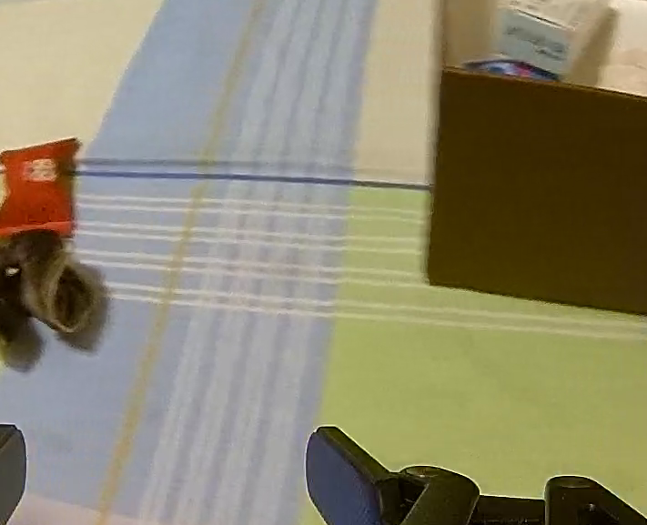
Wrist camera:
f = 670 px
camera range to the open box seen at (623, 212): 23 centimetres
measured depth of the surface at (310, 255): 31 centimetres
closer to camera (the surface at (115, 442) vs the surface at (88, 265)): the surface at (115, 442)
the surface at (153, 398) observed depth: 27 centimetres
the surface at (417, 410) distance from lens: 27 centimetres
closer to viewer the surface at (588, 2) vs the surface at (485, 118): the surface at (485, 118)
